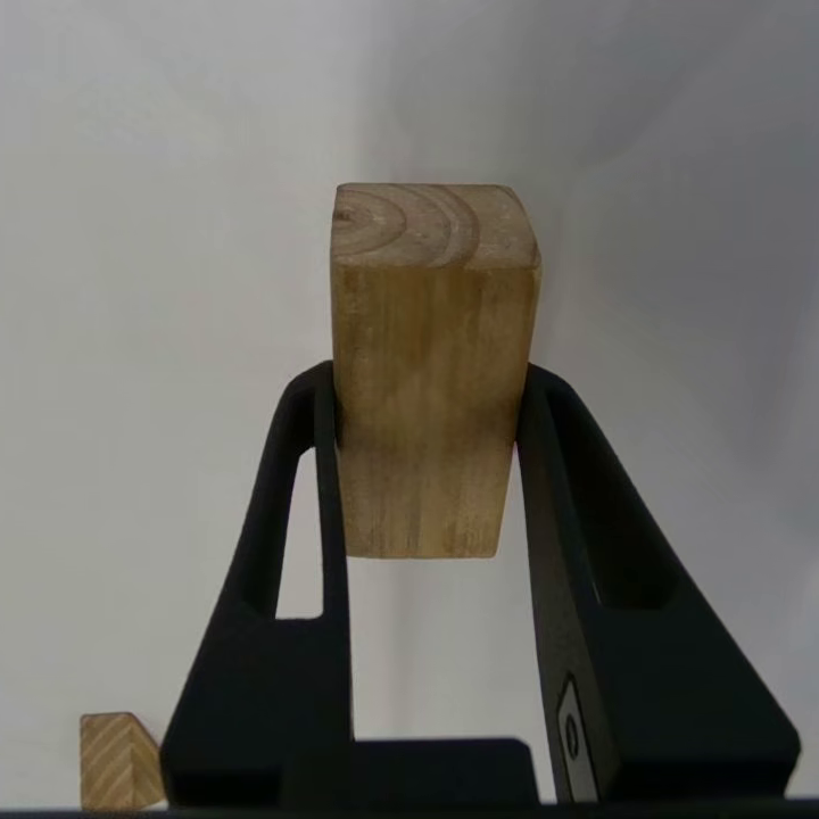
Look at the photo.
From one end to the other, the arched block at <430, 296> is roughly 63 mm.
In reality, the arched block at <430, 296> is 29 mm wide.
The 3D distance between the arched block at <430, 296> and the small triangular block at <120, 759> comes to 249 mm.
